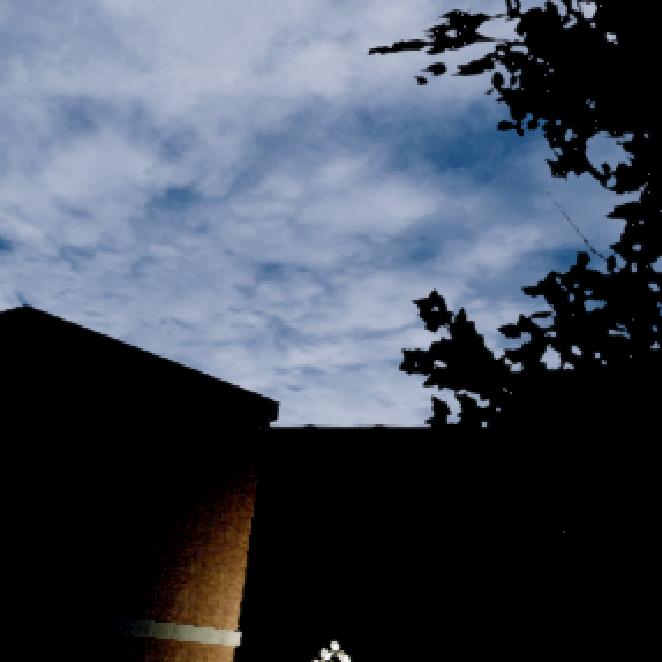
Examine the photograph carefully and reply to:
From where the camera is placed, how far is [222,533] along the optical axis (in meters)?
22.7

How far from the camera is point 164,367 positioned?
21155 mm

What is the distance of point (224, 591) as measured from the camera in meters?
22.5

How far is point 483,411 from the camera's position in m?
3.03

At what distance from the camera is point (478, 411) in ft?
9.96

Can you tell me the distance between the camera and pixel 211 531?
73.3ft

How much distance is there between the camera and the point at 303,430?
4611cm
